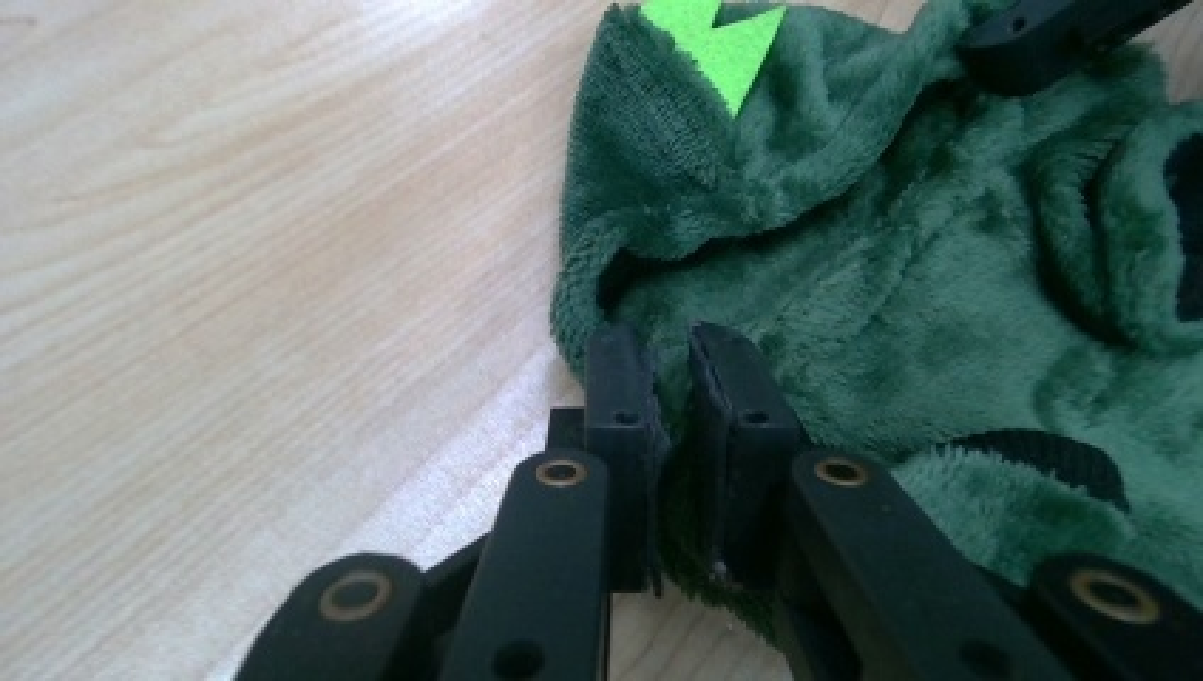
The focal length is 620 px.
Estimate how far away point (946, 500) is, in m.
0.095
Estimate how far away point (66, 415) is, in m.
0.121
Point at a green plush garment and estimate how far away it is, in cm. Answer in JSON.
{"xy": [917, 225], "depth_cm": 12.1}
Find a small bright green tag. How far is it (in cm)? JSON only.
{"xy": [727, 49], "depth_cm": 11.1}
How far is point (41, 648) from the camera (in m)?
0.107
